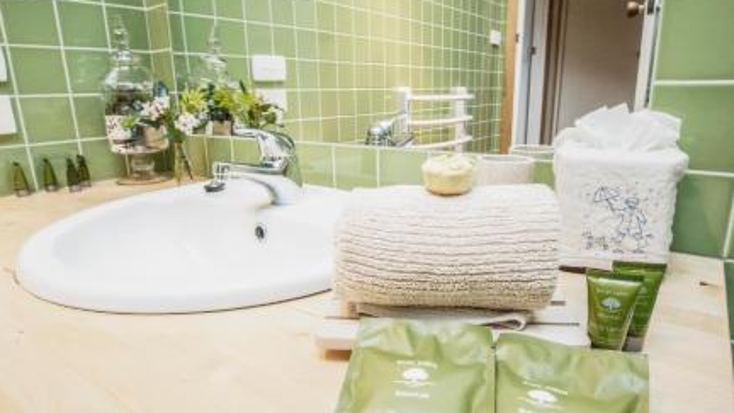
**Question:** Is the tissue box's width bigger than 0.06 metres? Return a boolean.
**Answer:** true

**Question:** Depth estimate for the tissue box, please.
**Answer:** 0.479 metres

